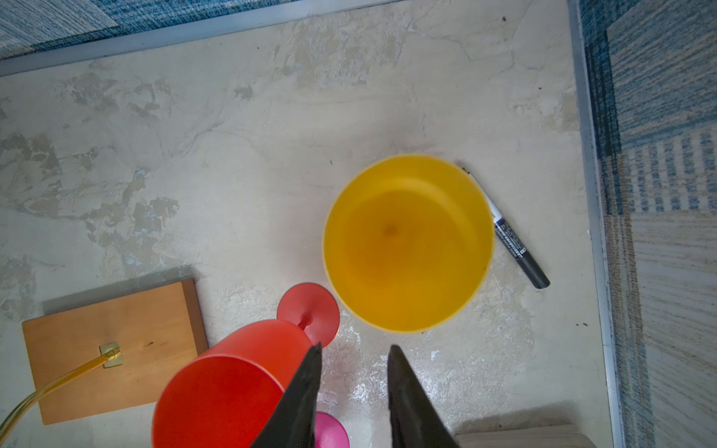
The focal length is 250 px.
**Is the gripper more to the left than the marker is? (yes/no)**
yes

**How far forward until the jaws are level with the marker?**
16.9 centimetres

